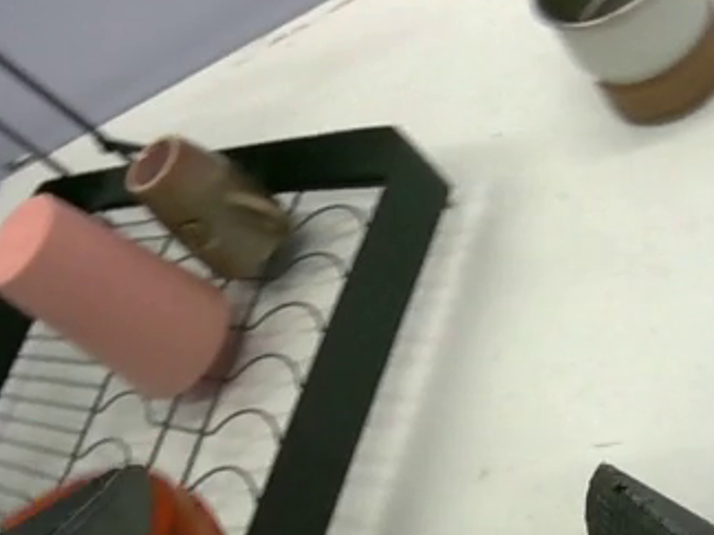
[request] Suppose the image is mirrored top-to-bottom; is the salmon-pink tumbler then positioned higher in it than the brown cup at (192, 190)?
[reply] yes
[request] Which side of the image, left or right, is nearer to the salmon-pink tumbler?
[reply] left
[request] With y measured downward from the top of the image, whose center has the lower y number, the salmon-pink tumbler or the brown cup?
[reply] the brown cup
